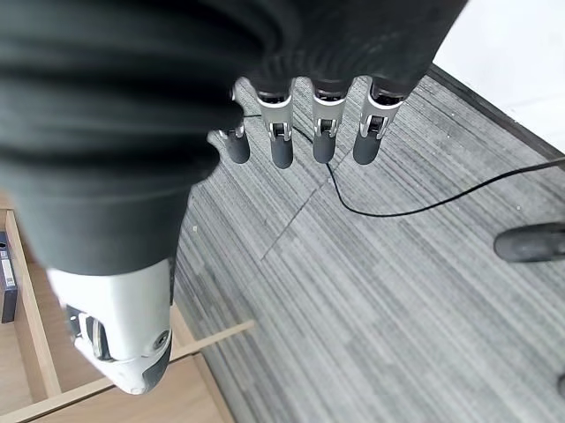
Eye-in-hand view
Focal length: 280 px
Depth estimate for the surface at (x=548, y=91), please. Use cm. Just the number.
41.2
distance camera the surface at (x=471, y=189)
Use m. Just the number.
0.547
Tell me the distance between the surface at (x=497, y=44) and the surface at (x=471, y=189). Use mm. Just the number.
249
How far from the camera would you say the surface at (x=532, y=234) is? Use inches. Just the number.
18.9
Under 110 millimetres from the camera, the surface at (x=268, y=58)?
Yes.
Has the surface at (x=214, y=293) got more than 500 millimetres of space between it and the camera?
Yes.
